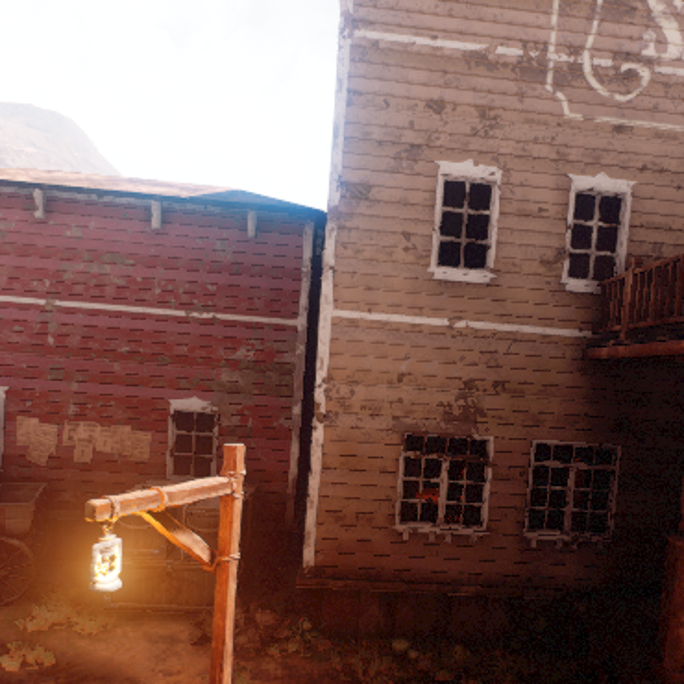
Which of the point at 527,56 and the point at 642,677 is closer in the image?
the point at 642,677

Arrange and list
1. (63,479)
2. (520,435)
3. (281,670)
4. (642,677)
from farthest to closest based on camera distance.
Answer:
(63,479) > (520,435) > (281,670) > (642,677)

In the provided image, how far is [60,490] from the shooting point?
1187 cm

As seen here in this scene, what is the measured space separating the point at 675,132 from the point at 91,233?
1031 cm

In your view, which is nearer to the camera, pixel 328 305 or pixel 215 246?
pixel 328 305

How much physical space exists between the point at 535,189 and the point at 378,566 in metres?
6.17

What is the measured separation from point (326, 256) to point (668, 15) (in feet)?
20.5

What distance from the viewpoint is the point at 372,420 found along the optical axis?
8823mm

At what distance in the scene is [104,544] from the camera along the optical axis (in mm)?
4732

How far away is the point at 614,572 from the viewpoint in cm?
857

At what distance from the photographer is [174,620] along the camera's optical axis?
9.37 m

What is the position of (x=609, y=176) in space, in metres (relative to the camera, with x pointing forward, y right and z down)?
(8.85, 4.06, -2.45)

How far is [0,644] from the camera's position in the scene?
8.45 m

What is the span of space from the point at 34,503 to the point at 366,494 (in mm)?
5516

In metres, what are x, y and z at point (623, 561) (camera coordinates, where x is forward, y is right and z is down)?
(8.58, 4.46, 3.46)

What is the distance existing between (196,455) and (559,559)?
7.09 meters

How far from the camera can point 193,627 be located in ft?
29.9

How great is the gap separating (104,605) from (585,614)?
24.7 feet

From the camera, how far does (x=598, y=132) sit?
890 cm

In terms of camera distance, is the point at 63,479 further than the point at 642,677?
Yes

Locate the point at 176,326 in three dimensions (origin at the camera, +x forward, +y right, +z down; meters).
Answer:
(11.93, -3.12, -0.22)

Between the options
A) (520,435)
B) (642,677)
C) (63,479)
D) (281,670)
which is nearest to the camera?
(642,677)

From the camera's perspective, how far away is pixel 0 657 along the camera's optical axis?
8.01 m
